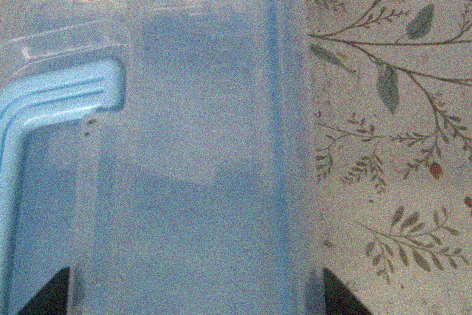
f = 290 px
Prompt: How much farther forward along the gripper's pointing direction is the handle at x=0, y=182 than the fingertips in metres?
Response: 0.019m

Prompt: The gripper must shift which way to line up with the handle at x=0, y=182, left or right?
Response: left

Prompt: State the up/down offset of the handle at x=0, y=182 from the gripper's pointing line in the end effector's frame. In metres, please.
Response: up 0.025m

